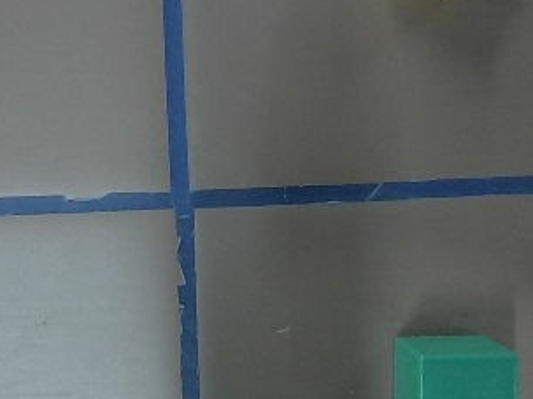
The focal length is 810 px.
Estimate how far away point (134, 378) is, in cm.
45.0
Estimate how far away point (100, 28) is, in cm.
42.8
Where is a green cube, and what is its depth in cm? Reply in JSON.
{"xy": [456, 380], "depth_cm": 39.9}
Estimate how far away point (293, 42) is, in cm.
42.9
